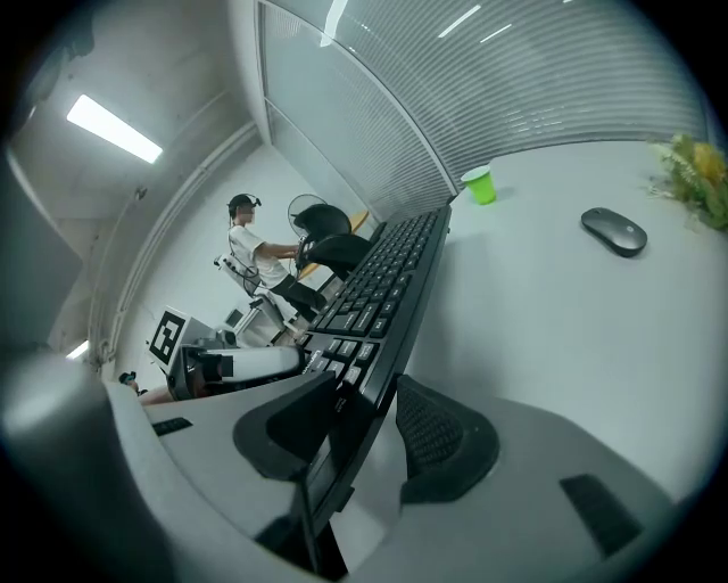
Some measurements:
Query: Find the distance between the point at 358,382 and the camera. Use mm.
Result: about 100 millimetres
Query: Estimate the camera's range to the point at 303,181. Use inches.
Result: about 89.8 inches
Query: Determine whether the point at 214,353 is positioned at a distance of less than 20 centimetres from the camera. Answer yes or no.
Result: yes
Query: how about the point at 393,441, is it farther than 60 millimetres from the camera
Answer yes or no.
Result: yes
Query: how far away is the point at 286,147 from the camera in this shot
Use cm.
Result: about 171.1 centimetres
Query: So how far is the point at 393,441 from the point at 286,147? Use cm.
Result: about 273.7 centimetres
